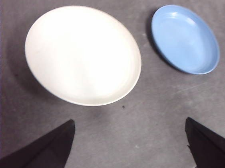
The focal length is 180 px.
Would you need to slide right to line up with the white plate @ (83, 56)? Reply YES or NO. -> NO
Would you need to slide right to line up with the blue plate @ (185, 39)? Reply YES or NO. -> YES
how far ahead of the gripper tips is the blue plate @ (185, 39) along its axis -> 37.9 cm
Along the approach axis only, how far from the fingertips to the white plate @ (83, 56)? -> 23.1 cm
